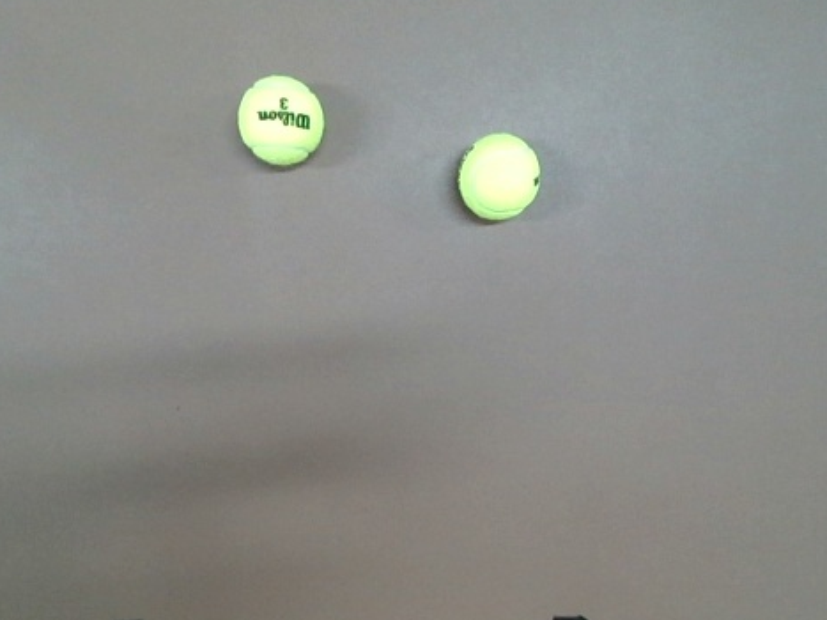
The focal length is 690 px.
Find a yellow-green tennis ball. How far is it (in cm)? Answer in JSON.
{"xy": [278, 112], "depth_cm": 52.8}
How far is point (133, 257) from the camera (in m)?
0.618
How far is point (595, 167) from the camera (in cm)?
59.0
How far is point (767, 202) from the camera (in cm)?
59.2
